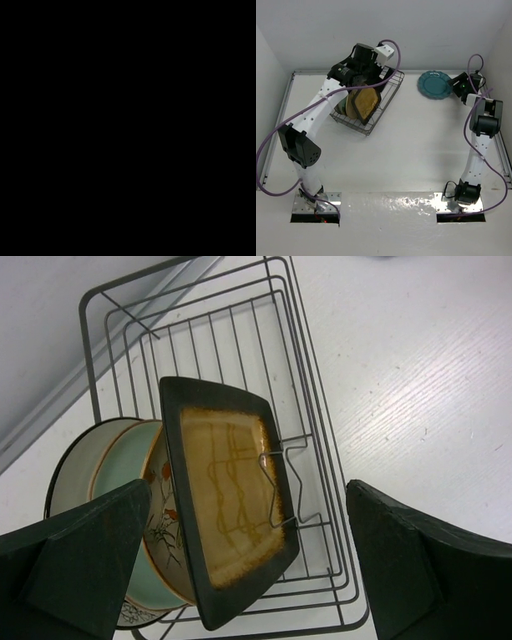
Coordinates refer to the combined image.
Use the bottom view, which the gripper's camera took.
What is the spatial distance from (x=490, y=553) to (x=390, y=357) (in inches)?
15.06

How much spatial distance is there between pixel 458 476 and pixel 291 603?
255 millimetres

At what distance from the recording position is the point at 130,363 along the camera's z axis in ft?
1.570

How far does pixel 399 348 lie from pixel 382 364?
2.6 cm

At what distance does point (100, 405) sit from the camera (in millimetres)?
487

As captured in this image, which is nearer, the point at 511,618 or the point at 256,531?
the point at 511,618

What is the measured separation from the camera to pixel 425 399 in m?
0.389

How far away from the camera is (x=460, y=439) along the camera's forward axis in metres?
0.378

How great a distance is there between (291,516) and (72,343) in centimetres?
41.9

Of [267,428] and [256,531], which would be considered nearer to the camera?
[256,531]

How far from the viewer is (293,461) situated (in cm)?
42.0

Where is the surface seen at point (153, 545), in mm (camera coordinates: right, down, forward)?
(-84, 79, 265)

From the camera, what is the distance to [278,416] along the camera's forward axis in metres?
0.426

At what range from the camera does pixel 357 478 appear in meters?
0.403

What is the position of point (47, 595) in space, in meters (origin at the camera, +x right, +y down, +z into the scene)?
(-0.051, 0.036, 0.079)

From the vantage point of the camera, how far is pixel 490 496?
0.368 metres

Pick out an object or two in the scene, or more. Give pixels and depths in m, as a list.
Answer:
- cream floral plate (160,513): 0.291 m
- pale aqua plate (127,466): 0.297 m
- grey plate (77,476): 0.270 m
- glossy square amber plate (224,522): 0.283 m
- dish rack (240,355): 0.441 m

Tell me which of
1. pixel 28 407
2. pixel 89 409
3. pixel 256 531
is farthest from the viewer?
pixel 28 407
